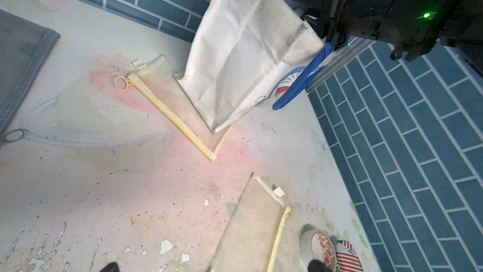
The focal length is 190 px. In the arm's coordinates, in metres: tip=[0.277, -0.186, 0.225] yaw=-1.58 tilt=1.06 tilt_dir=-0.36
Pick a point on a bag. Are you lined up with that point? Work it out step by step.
Bag: pixel (241, 47)
Where the gripper would land if it went straight down: (130, 264)
Offset right in the image ≈ 0.091 m
Offset up in the image ≈ 0.303 m
Image right, in the arm's axes = (cos(yaw), sin(yaw)) = (cos(-1.58), sin(-1.58)) = (-0.009, -1.000)
Image up, in the arm's axes = (-sin(yaw), cos(yaw)) = (1.000, -0.009)
Move = offset right × image right + offset up × image up = 0.091 × (-0.009, -1.000) + 0.303 × (1.000, -0.009) = (0.302, -0.094) m
Target = tip + move = (0.277, -0.186) + (0.302, -0.094) = (0.579, -0.280) m
Distance to move = √(0.302² + (-0.094)²) = 0.316 m
Lined up (within 0.02 m)? 0.316 ≥ 0.02, so no
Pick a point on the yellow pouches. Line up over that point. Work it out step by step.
Yellow pouches: pixel (248, 239)
Where the gripper would land if it went straight down: (130, 264)
Offset right in the image ≈ 0.208 m
Offset up in the image ≈ 0.040 m
Image right, in the arm's axes = (cos(yaw), sin(yaw)) = (cos(-1.58), sin(-1.58)) = (-0.009, -1.000)
Image up, in the arm's axes = (-sin(yaw), cos(yaw)) = (1.000, -0.009)
Move = offset right × image right + offset up × image up = 0.208 × (-0.009, -1.000) + 0.040 × (1.000, -0.009) = (0.038, -0.208) m
Target = tip + move = (0.277, -0.186) + (0.038, -0.208) = (0.315, -0.394) m
Distance to move = √(0.038² + (-0.208)²) = 0.211 m
Lined up already (within 0.02 m)? 0.211 ≥ 0.02, so no
